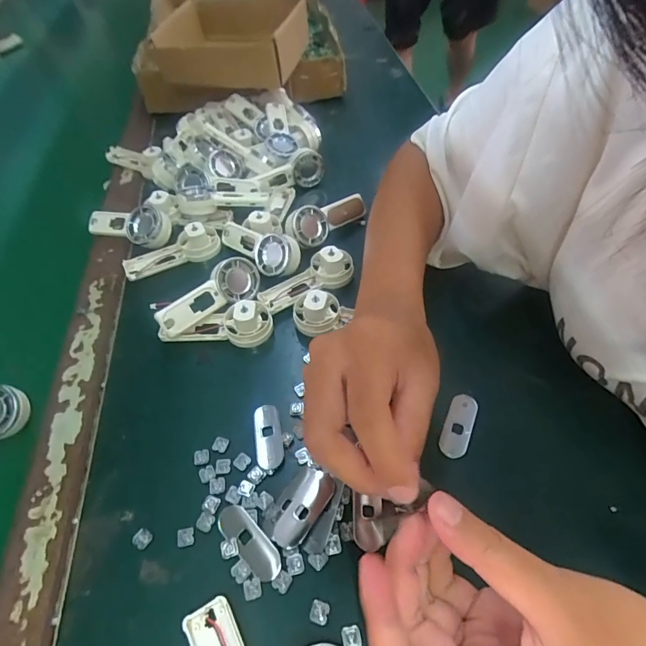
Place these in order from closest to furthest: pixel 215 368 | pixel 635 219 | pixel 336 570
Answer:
1. pixel 635 219
2. pixel 336 570
3. pixel 215 368

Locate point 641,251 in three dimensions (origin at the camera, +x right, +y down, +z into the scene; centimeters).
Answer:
(16.9, -3.8, 22.0)

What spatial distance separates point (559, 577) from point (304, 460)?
164 millimetres

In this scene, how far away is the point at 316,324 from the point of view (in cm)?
34.1

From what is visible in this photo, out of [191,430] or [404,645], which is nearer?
[404,645]

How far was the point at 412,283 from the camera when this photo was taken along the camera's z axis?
0.302 m

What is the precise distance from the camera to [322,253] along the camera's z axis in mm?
373

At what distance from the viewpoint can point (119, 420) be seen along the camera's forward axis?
1.035 feet

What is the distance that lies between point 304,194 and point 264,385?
253 mm

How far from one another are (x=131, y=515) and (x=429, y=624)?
193 millimetres

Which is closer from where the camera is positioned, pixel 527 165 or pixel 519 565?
pixel 519 565

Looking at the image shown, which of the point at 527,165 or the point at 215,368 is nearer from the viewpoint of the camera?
the point at 527,165

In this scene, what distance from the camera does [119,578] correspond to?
24.7 cm

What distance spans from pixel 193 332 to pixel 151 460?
4.19 inches

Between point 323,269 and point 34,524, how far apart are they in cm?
28.2

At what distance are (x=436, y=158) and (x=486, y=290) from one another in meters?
0.123

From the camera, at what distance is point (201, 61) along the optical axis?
517 millimetres

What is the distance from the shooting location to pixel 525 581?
0.509 ft

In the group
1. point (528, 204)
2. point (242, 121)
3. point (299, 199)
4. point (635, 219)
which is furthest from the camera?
point (242, 121)

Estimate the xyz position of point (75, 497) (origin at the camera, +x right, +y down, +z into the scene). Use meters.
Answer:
(-0.164, 0.116, 0.276)

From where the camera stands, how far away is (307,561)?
0.248m

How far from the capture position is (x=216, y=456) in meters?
0.290

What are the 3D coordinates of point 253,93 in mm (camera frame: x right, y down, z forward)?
(-88, -291, 527)
